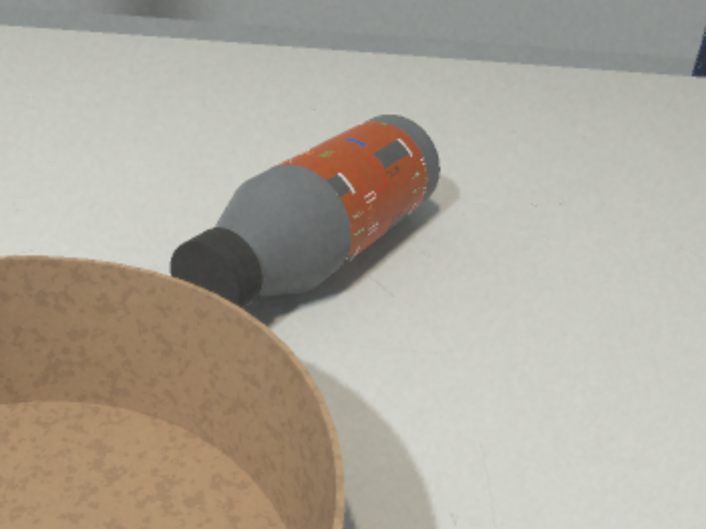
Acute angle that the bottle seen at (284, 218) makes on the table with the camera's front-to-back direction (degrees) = 26
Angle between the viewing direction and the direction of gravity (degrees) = 60
